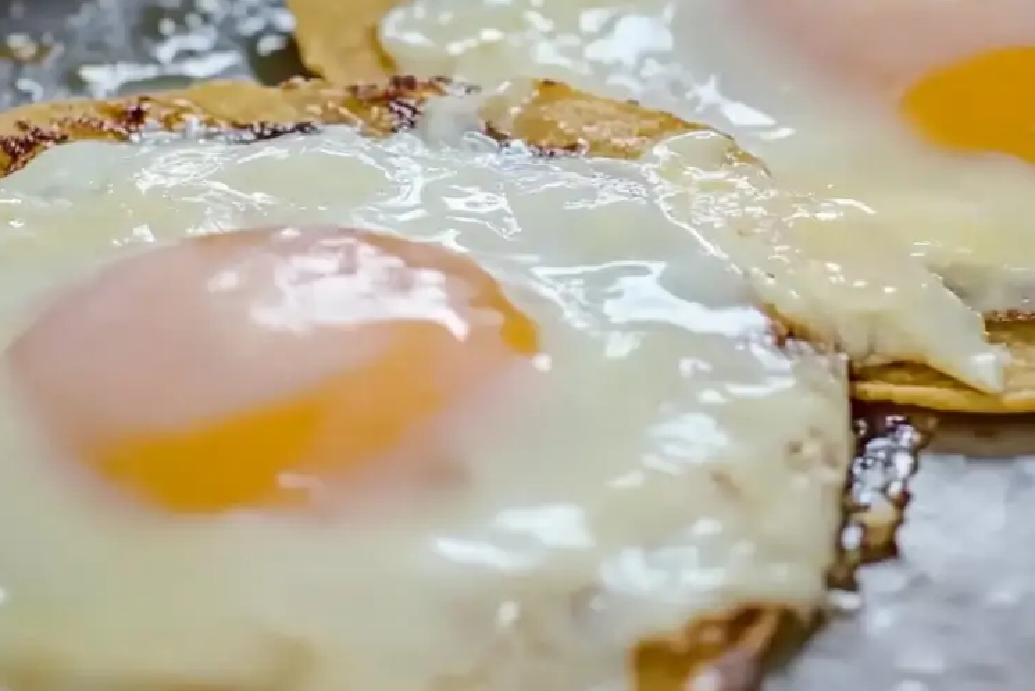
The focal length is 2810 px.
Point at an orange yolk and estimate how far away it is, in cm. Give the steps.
Pixel: (267, 363)
Edges: (21, 392), (534, 330)
Size in pixels = √((534 - 21)² + (392 - 330)²) = 517 px
Physical size ≈ 3.8 cm
Depth = focal length × physical size / size in pixels = 2810 × 3.8 / 517 = 20.7 cm
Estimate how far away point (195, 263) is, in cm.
21.5
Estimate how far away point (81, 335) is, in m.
0.211
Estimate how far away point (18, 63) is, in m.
0.268
